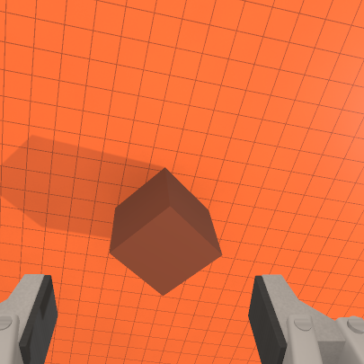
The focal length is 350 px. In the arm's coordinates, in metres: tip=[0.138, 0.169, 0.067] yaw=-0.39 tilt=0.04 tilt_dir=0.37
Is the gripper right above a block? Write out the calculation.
Block: at (163, 234)
Where the gripper would land: (150, 228)
Offset right in the image ≈ 0.007 m
Offset up in the image ≈ -0.003 m
Image right, in the arm's axes = (cos(yaw), sin(yaw)) = (cos(-0.39), sin(-0.39)) = (0.925, -0.380)
Image up, in the arm's axes = (-sin(yaw), cos(yaw)) = (0.380, 0.925)
Move = offset right × image right + offset up × image up = 0.007 × (0.925, -0.380) + (-0.003) × (0.380, 0.925) = (0.005, -0.005) m
Target = tip + move = (0.138, 0.169) + (0.005, -0.005) = (0.143, 0.164) m
Length of the move = √(0.005² + (-0.005)²) = 0.007 m
Lined up (within 0.02 m)? 0.007 < 0.02, so yes
